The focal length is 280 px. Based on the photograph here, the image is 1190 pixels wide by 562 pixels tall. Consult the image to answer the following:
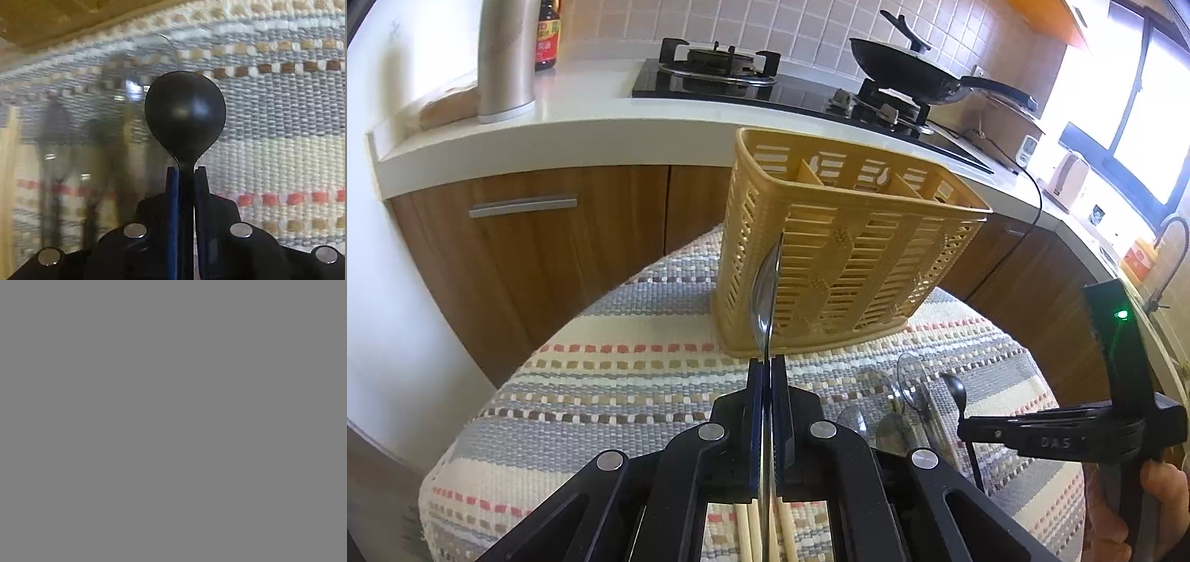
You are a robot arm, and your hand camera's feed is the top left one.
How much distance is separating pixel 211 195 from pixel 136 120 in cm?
8.0

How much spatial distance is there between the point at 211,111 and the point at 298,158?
53mm

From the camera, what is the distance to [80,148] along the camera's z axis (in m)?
0.178

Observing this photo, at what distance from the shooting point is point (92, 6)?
0.162 metres

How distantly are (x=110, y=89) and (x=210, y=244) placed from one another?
0.419 feet

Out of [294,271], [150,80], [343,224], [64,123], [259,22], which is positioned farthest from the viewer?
[64,123]

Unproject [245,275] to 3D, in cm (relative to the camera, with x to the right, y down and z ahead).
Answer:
(2.0, 3.9, 7.1)

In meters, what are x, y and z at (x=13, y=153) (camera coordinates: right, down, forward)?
(-0.133, 0.014, 0.204)

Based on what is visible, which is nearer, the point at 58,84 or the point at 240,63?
the point at 240,63

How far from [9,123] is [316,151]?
9.19 inches

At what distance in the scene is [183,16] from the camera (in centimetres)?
16.5

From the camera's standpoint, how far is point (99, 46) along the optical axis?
0.186 meters

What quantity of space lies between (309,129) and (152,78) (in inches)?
3.81

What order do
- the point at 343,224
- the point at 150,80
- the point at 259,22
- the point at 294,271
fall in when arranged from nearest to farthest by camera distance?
the point at 294,271 < the point at 343,224 < the point at 259,22 < the point at 150,80

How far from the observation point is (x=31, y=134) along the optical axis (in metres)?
0.198

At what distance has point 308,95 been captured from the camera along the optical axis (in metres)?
0.132

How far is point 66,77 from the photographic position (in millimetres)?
192

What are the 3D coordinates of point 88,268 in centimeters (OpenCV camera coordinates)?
(-2.3, 3.5, 6.6)

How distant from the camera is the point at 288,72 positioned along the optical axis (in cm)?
13.7

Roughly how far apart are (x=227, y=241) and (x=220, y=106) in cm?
6.8

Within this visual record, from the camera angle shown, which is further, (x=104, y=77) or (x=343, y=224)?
(x=104, y=77)

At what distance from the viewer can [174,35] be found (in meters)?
0.165

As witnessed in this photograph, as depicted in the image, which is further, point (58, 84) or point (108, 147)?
point (58, 84)
